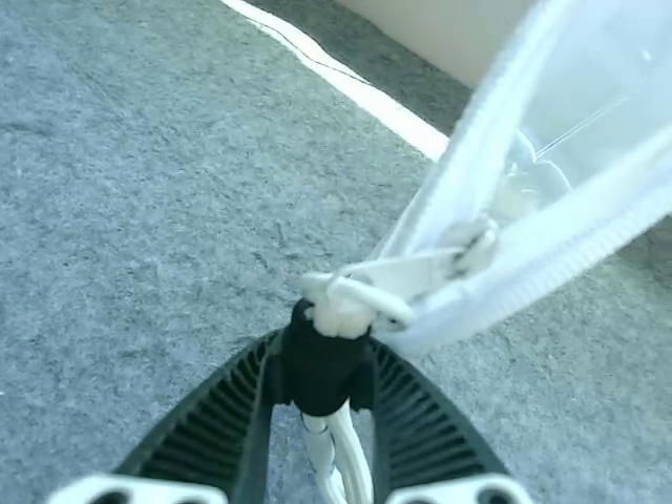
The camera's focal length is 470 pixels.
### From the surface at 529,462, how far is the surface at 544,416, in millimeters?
30

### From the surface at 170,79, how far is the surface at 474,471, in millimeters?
364

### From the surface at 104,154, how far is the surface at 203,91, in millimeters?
100

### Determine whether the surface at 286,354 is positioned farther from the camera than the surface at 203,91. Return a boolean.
False

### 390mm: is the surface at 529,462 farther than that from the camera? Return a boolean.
False

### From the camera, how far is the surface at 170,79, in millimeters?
362

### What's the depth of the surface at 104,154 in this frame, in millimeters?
296

